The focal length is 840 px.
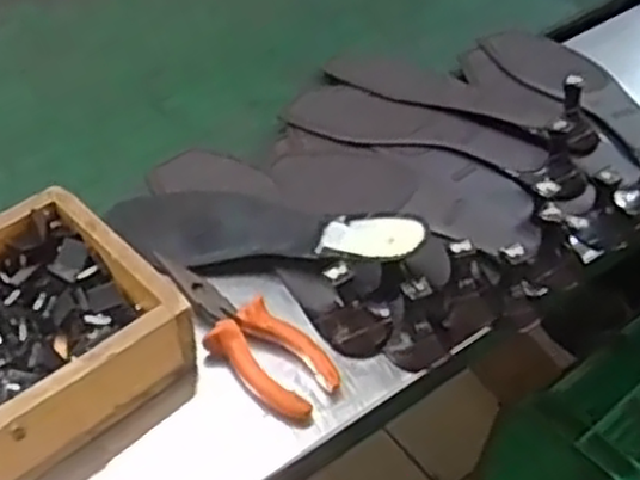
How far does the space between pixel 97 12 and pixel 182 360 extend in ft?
1.551

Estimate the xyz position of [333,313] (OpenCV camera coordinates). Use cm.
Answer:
(0.9, 4.9, 56.5)

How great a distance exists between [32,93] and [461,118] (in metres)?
0.389

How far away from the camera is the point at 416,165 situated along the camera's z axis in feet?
2.182

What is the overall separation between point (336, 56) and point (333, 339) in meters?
0.335

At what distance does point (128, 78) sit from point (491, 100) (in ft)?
1.103

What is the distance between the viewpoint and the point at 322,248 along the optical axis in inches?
22.52

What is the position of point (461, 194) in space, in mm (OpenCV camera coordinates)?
(107, -35, 641)

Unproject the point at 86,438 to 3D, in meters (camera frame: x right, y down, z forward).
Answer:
(-0.140, 0.119, 0.497)

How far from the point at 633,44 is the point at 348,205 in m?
0.431

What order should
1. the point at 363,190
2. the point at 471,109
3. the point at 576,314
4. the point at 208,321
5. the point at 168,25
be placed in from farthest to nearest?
the point at 576,314
the point at 168,25
the point at 471,109
the point at 363,190
the point at 208,321

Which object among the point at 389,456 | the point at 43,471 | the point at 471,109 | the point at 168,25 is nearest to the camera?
the point at 43,471

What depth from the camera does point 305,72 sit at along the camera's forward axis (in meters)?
0.776

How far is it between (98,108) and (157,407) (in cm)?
34.3

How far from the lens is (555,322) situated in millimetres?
1210

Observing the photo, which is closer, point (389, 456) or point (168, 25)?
point (168, 25)

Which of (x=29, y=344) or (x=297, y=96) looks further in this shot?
(x=297, y=96)

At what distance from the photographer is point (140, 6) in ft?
2.843

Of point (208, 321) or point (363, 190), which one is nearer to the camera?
point (208, 321)

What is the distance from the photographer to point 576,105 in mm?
692

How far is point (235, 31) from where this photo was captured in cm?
83.6

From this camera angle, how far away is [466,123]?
2.278ft

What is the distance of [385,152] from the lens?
680 millimetres
